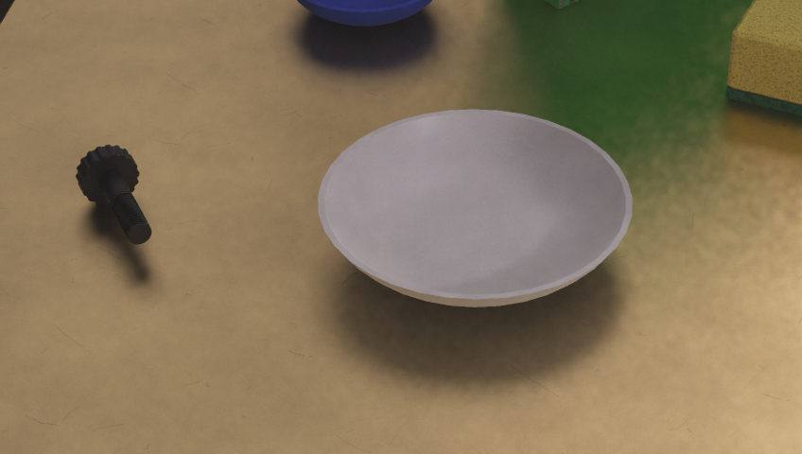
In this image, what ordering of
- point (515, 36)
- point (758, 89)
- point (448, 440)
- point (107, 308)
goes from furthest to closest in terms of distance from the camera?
point (515, 36) → point (758, 89) → point (107, 308) → point (448, 440)

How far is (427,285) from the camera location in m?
0.848

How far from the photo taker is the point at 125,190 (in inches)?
34.68

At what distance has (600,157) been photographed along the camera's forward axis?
34.74 inches

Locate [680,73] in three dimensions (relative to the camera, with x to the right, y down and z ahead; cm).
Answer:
(14.7, -8.1, 98.9)

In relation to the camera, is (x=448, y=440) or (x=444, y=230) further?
(x=444, y=230)

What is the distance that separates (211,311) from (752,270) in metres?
0.246

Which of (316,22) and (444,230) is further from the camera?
(316,22)

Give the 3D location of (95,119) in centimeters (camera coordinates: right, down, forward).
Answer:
(-15.6, -5.5, 96.2)

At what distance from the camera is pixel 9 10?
104.7 centimetres

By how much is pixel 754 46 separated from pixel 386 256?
8.91 inches

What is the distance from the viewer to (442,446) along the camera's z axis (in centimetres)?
77.2

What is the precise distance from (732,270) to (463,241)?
0.123m

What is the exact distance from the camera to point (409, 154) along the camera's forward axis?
905 mm

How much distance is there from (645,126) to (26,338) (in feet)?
1.078

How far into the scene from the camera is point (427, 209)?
0.892m

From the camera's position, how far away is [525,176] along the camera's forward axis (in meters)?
0.902
